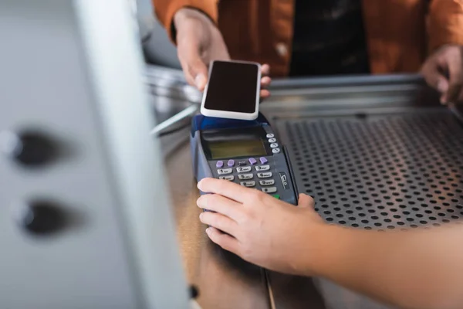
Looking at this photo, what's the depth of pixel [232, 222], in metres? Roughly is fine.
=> 0.69 metres.
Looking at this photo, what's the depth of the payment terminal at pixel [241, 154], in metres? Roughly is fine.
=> 0.77 metres.
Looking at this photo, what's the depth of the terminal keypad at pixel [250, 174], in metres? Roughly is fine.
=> 0.74 metres.
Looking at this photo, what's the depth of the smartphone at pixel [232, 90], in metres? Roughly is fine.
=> 0.85 metres.
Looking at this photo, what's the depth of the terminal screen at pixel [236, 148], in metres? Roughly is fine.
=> 0.78 metres.
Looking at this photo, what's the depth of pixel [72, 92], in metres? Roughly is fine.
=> 0.49 metres.
